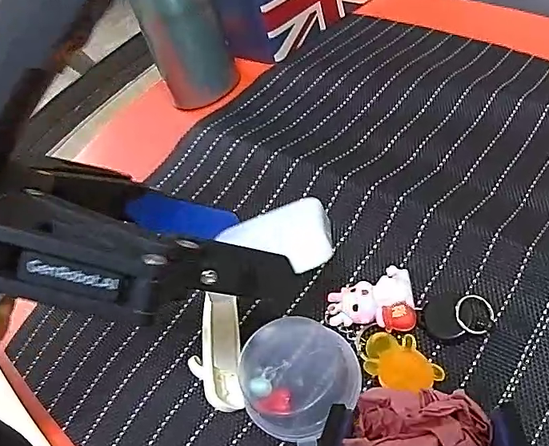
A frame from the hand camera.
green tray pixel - not visible
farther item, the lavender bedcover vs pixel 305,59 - not in the image
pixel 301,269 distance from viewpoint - 197mm
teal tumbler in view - 1
